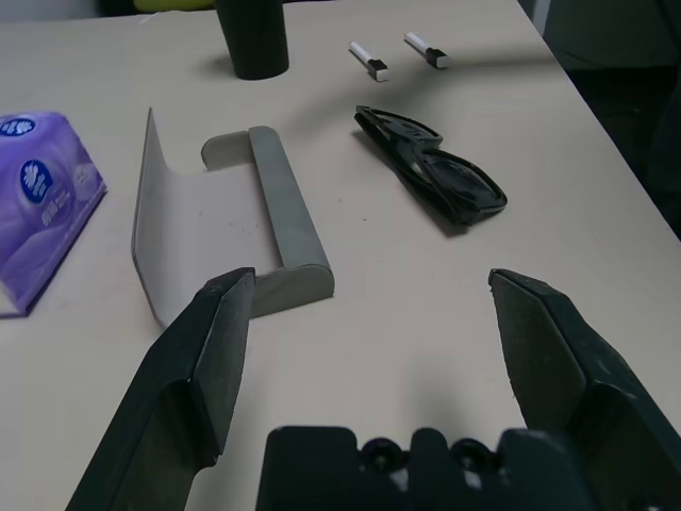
The difference in camera distance, point x=502, y=45 minus point x=391, y=338, is 262 mm.
The difference in camera distance, point x=648, y=42 minus point x=344, y=186, is 1460 mm.
The difference in camera distance, point x=389, y=284 minus point x=643, y=465, is 146 mm.
The depth of point x=399, y=198 is 265 mm.
Measured point to point, point x=399, y=198 and point x=643, y=465 are 211 mm apart.
Point x=502, y=45 and point x=648, y=42 are 1828 mm apart.
The segment joining point x=391, y=338 and point x=389, y=284 has a length of 33 mm.
